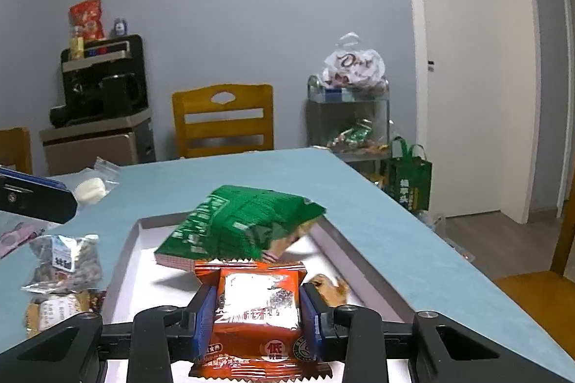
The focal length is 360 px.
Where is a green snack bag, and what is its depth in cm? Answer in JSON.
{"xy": [255, 224], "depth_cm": 27.6}
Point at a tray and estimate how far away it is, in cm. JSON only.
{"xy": [141, 283], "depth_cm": 31.4}
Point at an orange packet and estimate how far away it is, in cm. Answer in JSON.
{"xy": [257, 340], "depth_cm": 12.8}
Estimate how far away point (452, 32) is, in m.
1.568
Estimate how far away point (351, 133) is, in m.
1.498
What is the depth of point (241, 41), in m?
1.468
